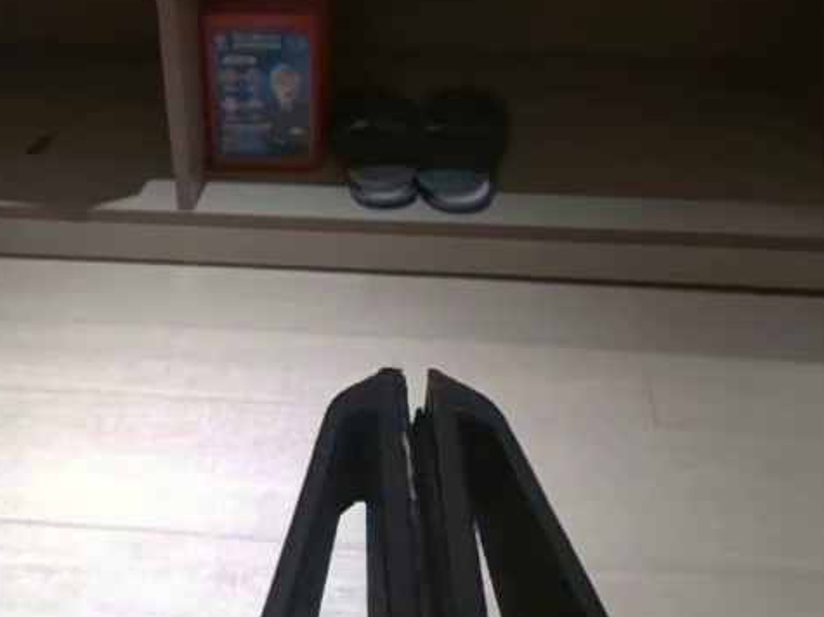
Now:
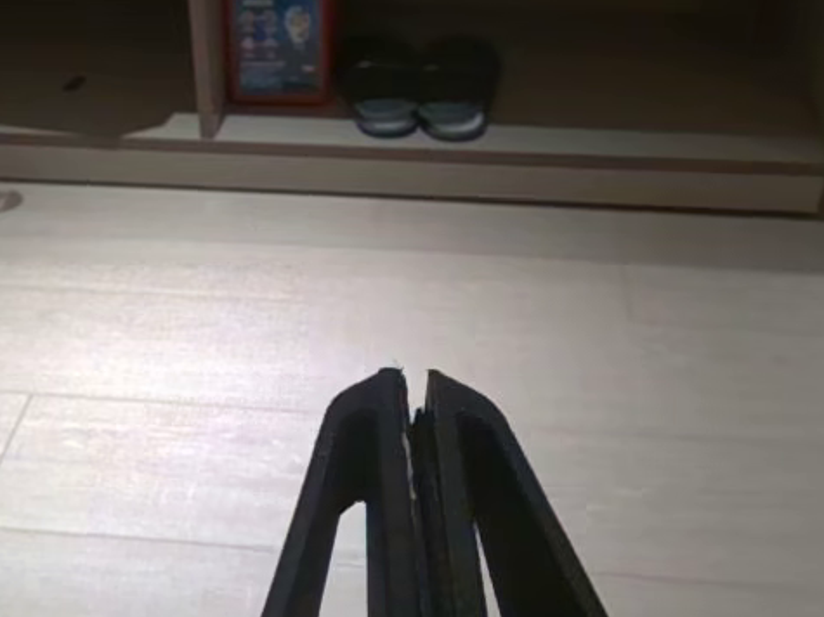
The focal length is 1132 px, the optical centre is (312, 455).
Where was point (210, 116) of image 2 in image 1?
[189, 184]
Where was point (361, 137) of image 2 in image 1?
[355, 208]
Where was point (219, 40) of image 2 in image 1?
[197, 101]
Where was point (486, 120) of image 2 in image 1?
[493, 188]
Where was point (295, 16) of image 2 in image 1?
[282, 74]
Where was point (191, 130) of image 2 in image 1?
[168, 201]
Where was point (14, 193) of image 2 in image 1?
out of view
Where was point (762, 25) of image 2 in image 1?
[790, 73]
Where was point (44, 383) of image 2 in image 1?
out of view
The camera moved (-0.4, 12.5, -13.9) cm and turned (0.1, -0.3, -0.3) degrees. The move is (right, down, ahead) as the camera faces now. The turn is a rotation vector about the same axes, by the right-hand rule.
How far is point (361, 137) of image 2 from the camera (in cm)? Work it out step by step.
Same point in image 1: (355, 208)
Lens distortion: small
With the camera's turn undone = (355, 208) rotated by (-0.1, 0.3, 0.3) degrees = (362, 210)
Disparity in y = 210 − 137 = 73 px
Pixels from centre = 210 − 455 = -245 px
Depth = (focal length × move down − pixels from centre × move ahead) / disparity = (1132 × 12.5 − (-245) × (-13.9)) / 73 = (14150 − 3405.5) / 73 = 10744.5 / 73 = 147.2 cm
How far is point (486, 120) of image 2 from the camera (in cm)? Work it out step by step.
Same point in image 1: (493, 188)
Lens distortion: small
With the camera's turn undone = (493, 188) rotated by (-0.1, 0.3, 0.3) degrees = (500, 191)
Disparity in y = 191 − 120 = 71 px
Pixels from centre = 191 − 455 = -264 px
Depth = (focal length × move down − pixels from centre × move ahead) / disparity = (1132 × 12.5 − (-264) × (-13.9)) / 71 = (14150 − 3669.6) / 71 = 10480.4 / 71 = 147.6 cm
